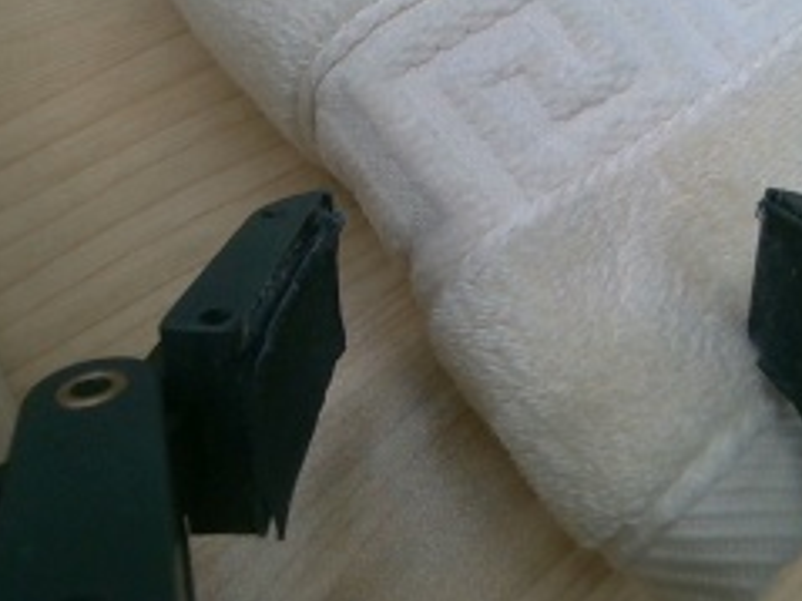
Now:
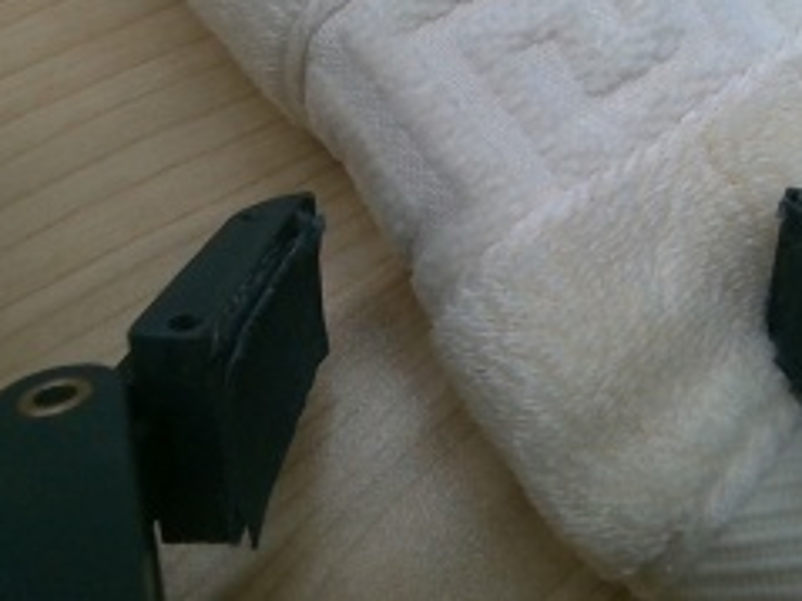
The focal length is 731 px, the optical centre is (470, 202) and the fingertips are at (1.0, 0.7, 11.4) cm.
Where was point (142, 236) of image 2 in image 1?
[183, 274]
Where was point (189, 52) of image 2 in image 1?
[221, 109]
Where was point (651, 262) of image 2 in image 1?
[611, 262]
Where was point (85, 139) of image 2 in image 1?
[133, 190]
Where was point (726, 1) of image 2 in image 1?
[676, 43]
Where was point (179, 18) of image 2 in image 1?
[212, 78]
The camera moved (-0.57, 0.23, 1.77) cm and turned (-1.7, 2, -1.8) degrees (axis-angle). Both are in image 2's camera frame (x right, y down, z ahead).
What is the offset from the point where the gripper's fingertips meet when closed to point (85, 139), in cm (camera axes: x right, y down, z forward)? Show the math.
Same point in image 1: (133, 190)
Lens distortion: small
Corrected for the turn = (133, 190) rotated by (1.7, -2, 1.8) degrees = (102, 157)
Disparity in y = 157 − 139 = 18 px
Pixels from centre = 157 − 202 = -45 px
Depth = (focal length × move down − pixels from centre × move ahead) ÷ disparity = (731 × 0.23 − (-45) × 1.77) ÷ 18 = (168.13 − (-79.65)) ÷ 18 = 247.78 ÷ 18 = 13.8 cm
Right of the camera = (x − centre x) × depth ÷ focal length = (85 − 470) × 13.8 ÷ 731 = -7.3 cm
Down from the camera = (y − centre y) × depth ÷ focal length = (139 − 202) × 13.8 ÷ 731 = -1.2 cm
Offset = (right, down, depth) − fingertips = (-7.3, -1.2, 13.8) − (1.0, 0.7, 11.4) = (-8.3, -1.9, 2.4) cm
Is that point where the fingertips would close? no
